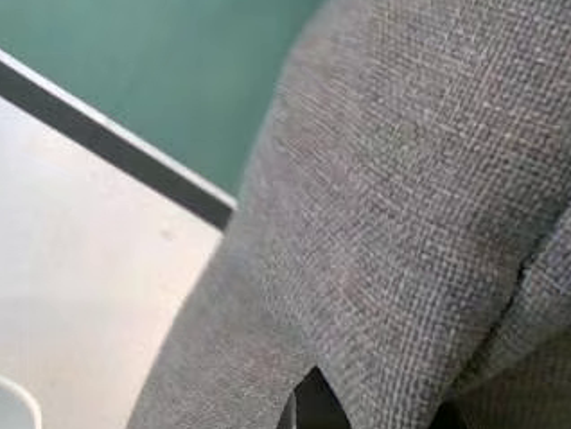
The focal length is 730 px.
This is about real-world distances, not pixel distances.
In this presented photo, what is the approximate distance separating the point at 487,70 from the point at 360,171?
20 millimetres

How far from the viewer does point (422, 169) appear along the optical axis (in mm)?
83

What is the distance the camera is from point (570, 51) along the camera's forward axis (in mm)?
76

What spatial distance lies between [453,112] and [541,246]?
0.02 m

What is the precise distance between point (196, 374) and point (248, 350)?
0.02 m

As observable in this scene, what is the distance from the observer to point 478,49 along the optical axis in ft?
0.27

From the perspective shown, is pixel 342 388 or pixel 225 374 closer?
pixel 342 388

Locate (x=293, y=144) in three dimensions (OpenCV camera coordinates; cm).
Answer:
(0.1, -1.1, 11.7)

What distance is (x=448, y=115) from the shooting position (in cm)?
8.3

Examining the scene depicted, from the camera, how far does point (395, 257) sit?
82mm

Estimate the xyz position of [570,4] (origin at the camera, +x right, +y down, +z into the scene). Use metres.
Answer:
(0.029, -0.022, 0.077)

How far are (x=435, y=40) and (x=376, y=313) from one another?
0.03 metres

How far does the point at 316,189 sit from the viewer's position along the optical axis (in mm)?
104

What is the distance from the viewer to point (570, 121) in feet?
0.24

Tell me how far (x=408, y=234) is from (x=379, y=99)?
0.070 ft

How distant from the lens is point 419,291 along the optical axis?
0.08 metres

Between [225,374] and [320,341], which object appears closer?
[320,341]

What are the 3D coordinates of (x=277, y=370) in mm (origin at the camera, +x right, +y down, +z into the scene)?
(-1, 22, 103)

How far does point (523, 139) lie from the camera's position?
2.98 inches
